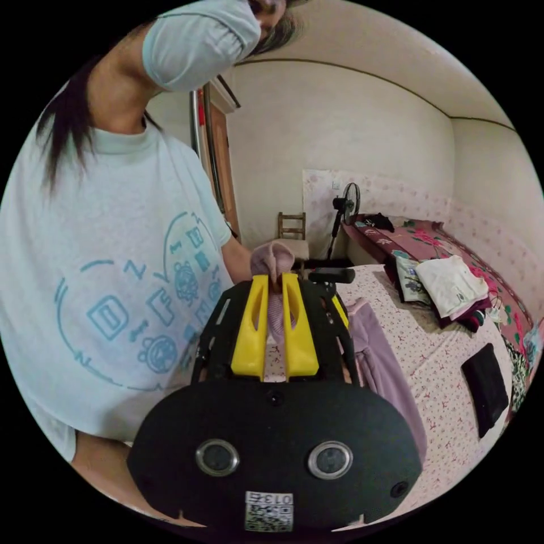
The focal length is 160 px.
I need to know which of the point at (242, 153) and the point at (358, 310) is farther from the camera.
The point at (242, 153)
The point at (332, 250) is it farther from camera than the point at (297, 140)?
Yes
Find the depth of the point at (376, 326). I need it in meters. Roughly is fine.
0.5 meters
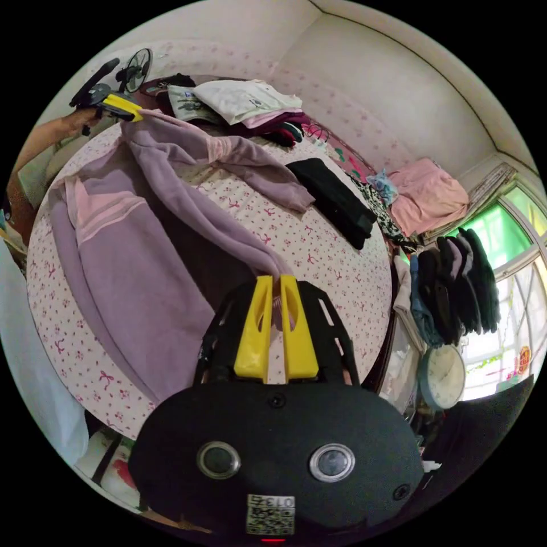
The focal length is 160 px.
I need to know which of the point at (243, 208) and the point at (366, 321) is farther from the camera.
The point at (366, 321)
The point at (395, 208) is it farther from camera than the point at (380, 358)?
Yes
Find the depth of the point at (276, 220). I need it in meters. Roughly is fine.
0.4 meters
